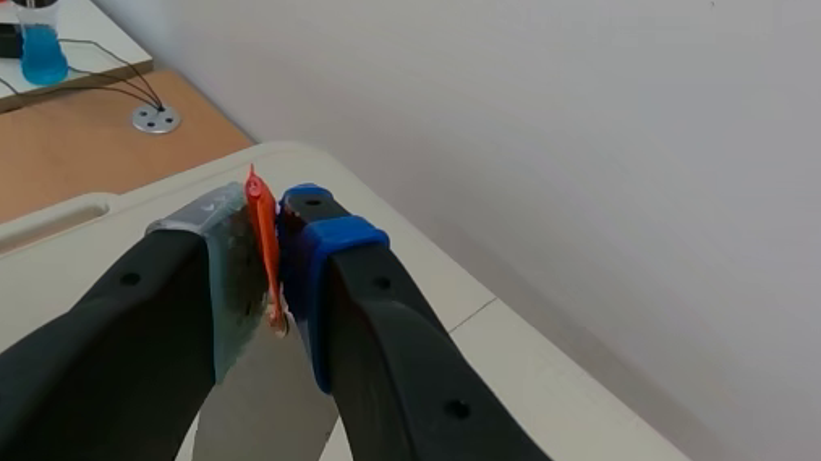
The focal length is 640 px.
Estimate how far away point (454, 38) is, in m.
0.64
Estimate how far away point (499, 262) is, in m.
0.70
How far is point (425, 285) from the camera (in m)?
0.53
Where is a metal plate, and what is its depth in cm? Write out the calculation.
Pixel: (149, 120)
Edge pixels: (131, 119), (180, 119)
Span in pixels = 180 - 131 = 49 px
Real span ~ 7.3 cm
Distance from the camera = focal length * real span / span in pixels = 640 * 7.3 / 49 = 95.3 cm
